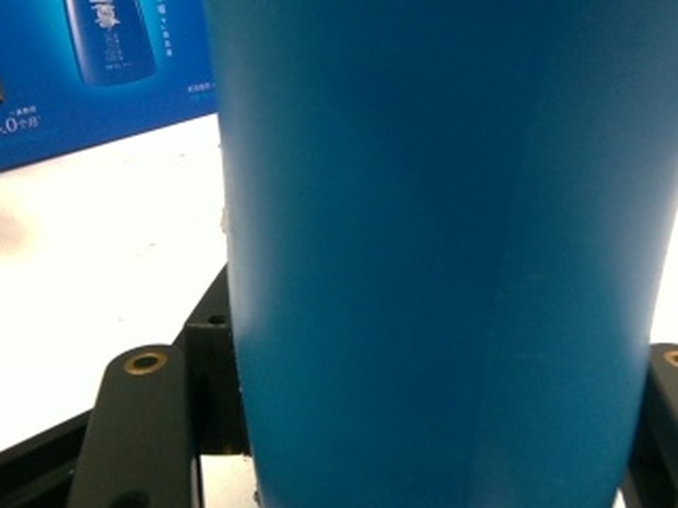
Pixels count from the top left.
which farther the point at (7,191) or the point at (441,269) ... The point at (7,191).
the point at (111,240) distance to camera ... 0.256 m.
depth at the point at (532,409) ... 0.051 m.
